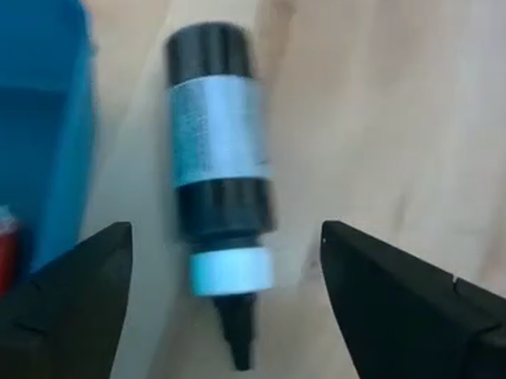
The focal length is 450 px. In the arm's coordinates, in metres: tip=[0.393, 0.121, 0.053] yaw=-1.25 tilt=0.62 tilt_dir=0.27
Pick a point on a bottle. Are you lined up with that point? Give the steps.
Bottle: pixel (220, 177)
Spot straight below the gripper: (217, 248)
Error right in the image ≈ 0.001 m
Error up in the image ≈ 0.023 m
Image right, in the arm's axes = (cos(yaw), sin(yaw)) = (cos(-1.25), sin(-1.25)) = (0.315, -0.949)
Image up, in the arm's axes = (-sin(yaw), cos(yaw)) = (0.949, 0.315)
Move = error right × image right + error up × image up = 0.001 × (0.315, -0.949) + 0.023 × (0.949, 0.315) = (0.022, 0.006) m
Goal = tip + move = (0.393, 0.121) + (0.022, 0.006) = (0.415, 0.127) m
Length of the move = √(0.022² + 0.006²) = 0.023 m
Lined up (within 0.02 m)? 0.023 ≥ 0.02, so no
